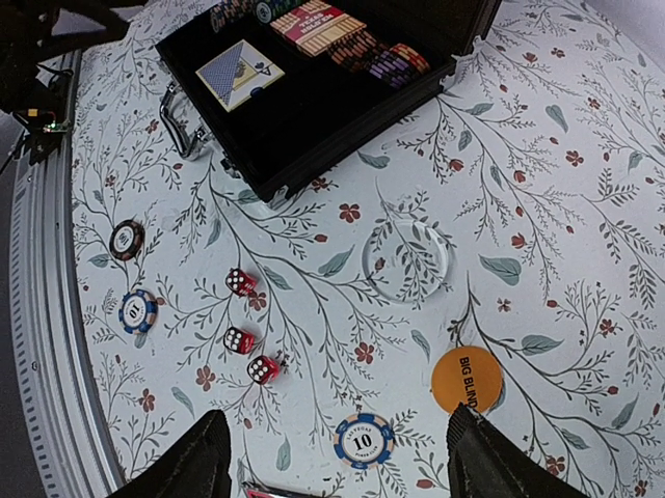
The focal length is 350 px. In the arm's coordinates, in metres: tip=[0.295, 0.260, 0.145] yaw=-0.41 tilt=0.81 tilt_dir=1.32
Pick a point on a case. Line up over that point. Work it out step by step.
Case: at (289, 134)
Going straight down, the gripper lands at: (373, 395)
Error right in the picture ≈ -0.056 m
Error up in the picture ≈ 0.199 m
Picture right, in the arm's axes = (cos(yaw), sin(yaw)) = (cos(-0.41), sin(-0.41)) = (0.917, -0.399)
Picture up, in the arm's axes = (-sin(yaw), cos(yaw)) = (0.399, 0.917)
Move = error right · picture right + error up · picture up = -0.056 · (0.917, -0.399) + 0.199 · (0.399, 0.917) = (0.028, 0.205) m
Target = tip + move = (0.295, 0.260) + (0.028, 0.205) = (0.323, 0.465) m
Length of the move = √(0.028² + 0.205²) = 0.207 m
Lined up already (within 0.02 m)? 0.207 ≥ 0.02, so no
